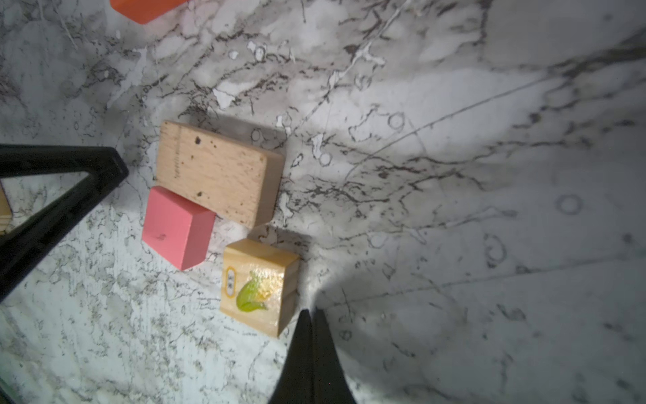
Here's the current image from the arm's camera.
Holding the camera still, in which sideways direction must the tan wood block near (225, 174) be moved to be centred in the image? right
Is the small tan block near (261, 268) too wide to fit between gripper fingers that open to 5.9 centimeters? no
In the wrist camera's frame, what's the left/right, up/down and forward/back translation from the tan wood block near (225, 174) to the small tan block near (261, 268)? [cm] right: 1.5 / down: 3.5 / back: 0.2
